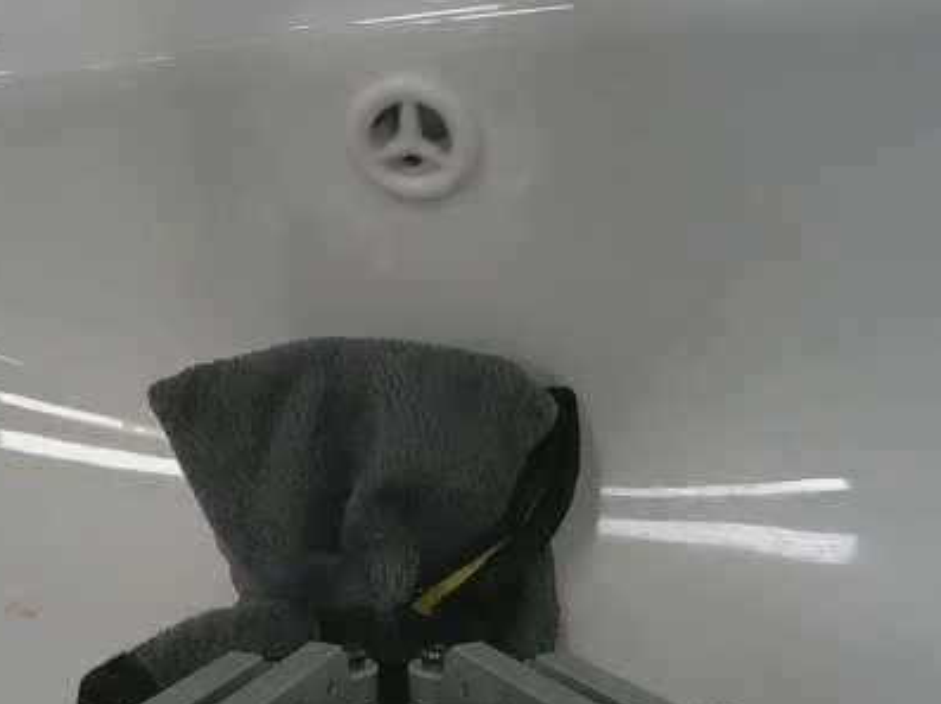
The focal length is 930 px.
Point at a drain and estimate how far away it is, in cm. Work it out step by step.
Location: (411, 129)
Edges: (351, 138), (475, 138)
Span in the image = 475 - 351 = 124 px
Real span ≈ 2.8 cm
Depth = focal length · real span / span in the image = 930 · 2.8 / 124 = 21.0 cm
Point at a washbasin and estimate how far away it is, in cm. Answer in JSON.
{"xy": [764, 98], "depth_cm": 17.6}
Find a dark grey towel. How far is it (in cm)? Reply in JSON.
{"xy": [342, 461], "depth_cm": 20.4}
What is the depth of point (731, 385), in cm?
21.6
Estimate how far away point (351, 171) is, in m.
0.216
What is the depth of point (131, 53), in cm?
22.2
